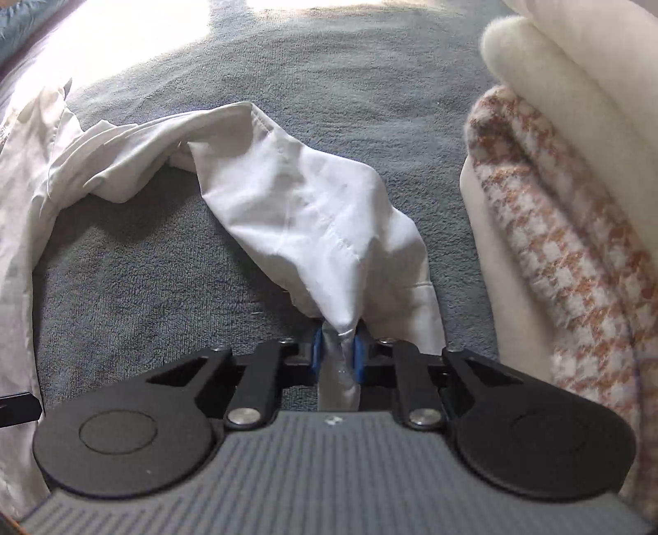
Q1. What depth does the camera see pixel (343, 295) at?
A1. 12.0 centimeters.

Q2. How far is pixel (159, 185) from where the picture was taken?
A2. 18.9 centimeters.

Q3. Distance to pixel (309, 138) exceeds distance to pixel (429, 239) by how much?
A3. 2.9 centimeters.

Q4. what depth is pixel (440, 63) at
A4. 27.4 centimeters.

Q5. How far back from the lens is pixel (383, 27)?
A5. 30.6 centimeters.

Q6. Is the gap between the camera and pixel (283, 159) smaller than 9 centimeters? Yes or no?
A6. No.

Q7. Say how far pixel (383, 27) is from pixel (283, 159).
A7. 30.3 centimeters.

